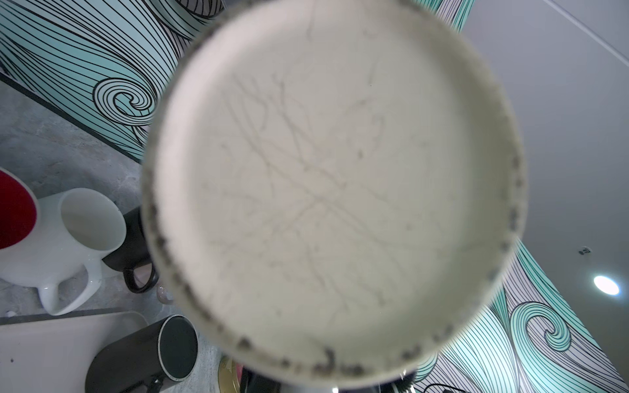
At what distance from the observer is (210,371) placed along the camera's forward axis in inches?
18.95

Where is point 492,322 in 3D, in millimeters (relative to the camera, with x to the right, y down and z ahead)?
(558, 341, 670)

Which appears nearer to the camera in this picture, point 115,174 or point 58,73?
point 58,73

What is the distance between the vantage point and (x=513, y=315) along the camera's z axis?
0.67m

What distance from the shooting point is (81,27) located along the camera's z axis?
1.116 feet

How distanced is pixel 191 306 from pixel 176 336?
316 mm

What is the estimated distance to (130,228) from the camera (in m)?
0.31

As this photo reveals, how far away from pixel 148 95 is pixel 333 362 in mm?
580

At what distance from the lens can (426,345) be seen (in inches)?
2.48

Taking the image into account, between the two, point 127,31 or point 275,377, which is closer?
point 275,377

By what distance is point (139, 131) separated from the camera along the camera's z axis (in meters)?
0.51

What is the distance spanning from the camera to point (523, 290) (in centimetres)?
68.5

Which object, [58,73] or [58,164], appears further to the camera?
[58,73]

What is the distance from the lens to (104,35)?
358mm

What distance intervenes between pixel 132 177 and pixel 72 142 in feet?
0.39

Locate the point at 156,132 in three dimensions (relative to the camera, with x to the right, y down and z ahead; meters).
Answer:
(-0.051, -0.022, 0.074)

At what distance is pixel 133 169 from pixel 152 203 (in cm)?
56.1

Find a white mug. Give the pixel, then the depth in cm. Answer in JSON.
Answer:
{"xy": [78, 245], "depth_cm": 24.2}
